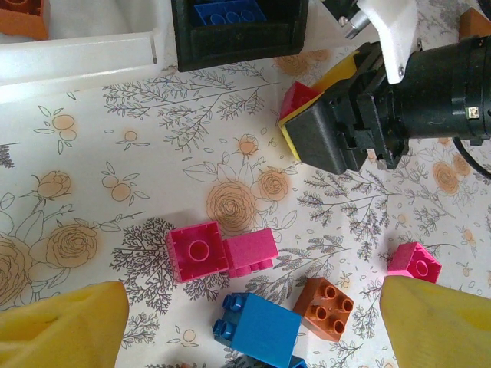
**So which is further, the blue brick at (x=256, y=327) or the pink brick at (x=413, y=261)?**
the pink brick

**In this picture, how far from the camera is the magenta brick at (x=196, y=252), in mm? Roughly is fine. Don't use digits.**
one hundred eighty-four millimetres

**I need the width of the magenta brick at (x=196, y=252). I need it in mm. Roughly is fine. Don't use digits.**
thirty-three millimetres

